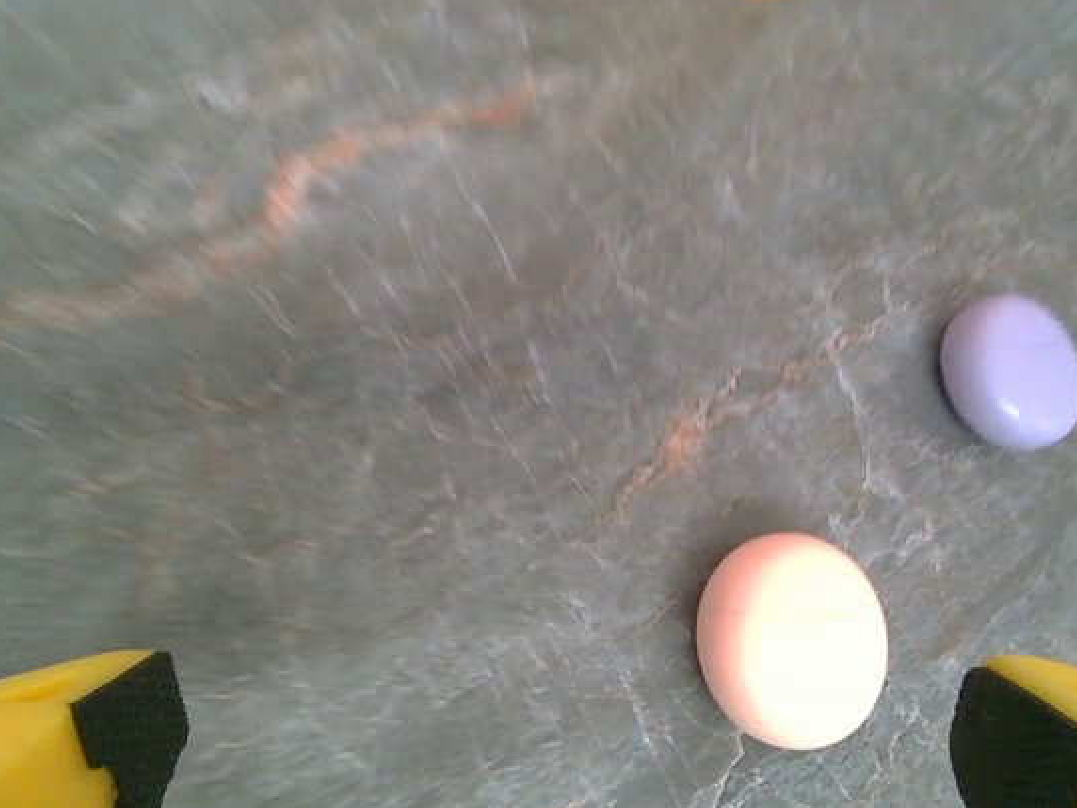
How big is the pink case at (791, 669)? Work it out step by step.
Real size ≈ 4.8 cm
Opposite edges: (791, 533), (791, 748)
Size in the image = 748 - 533 = 215 px
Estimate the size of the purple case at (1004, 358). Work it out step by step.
Real size ≈ 4.8 cm
Opposite edges: (977, 303), (1048, 445)
Size in the image = √((1048 - 977)² + (445 - 303)²) = 159 px
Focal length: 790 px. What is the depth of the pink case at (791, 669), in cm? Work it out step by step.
Distance from the camera = focal length × real size / size in the image = 790 × 4.8 / 215 = 17.6 cm
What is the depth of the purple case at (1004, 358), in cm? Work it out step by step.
Distance from the camera = focal length × real size / size in the image = 790 × 4.8 / 159 = 23.8 cm
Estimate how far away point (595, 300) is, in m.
0.206
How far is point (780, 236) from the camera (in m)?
0.239
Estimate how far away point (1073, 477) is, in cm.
26.4
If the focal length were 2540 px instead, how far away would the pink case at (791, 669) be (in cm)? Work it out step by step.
Distance from the camera = focal length × real size / size in the image = 2540 × 4.8 / 215 = 56.7 cm
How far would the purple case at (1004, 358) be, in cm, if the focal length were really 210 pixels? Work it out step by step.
Distance from the camera = focal length × real size / size in the image = 210 × 4.8 / 159 = 6.3 cm
